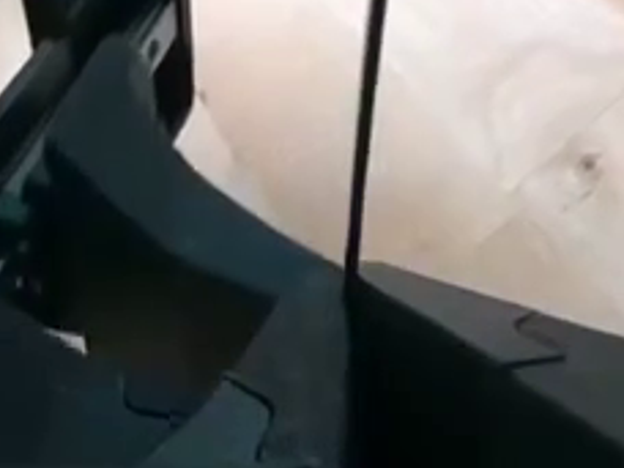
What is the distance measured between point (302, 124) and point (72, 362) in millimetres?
125

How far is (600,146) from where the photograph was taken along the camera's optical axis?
0.180 meters

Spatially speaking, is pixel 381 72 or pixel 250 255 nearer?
pixel 250 255

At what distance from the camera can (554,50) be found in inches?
7.64

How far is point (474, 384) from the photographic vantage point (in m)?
0.070

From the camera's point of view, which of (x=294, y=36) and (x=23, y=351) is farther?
(x=294, y=36)

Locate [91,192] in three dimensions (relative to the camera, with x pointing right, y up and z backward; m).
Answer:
(-0.031, 0.006, -0.124)

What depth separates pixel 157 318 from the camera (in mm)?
134

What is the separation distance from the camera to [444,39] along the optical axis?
0.689ft

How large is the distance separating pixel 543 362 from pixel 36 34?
125 mm

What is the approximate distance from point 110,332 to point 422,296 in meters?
0.069

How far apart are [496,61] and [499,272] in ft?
0.166

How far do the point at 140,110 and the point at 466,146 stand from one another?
87 mm

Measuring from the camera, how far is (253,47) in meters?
0.243

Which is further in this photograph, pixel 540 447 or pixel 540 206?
pixel 540 206

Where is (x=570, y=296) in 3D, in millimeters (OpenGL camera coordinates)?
(49, -11, -172)

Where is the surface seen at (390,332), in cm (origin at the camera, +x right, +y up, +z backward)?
(0.7, -0.9, -8.8)

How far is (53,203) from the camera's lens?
5.18 inches

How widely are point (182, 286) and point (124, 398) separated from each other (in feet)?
0.072

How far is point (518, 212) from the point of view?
184mm

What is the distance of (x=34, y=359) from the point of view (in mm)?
106

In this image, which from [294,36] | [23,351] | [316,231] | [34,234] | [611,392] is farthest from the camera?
[294,36]

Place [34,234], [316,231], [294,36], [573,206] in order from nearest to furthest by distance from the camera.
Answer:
[34,234] < [573,206] < [316,231] < [294,36]
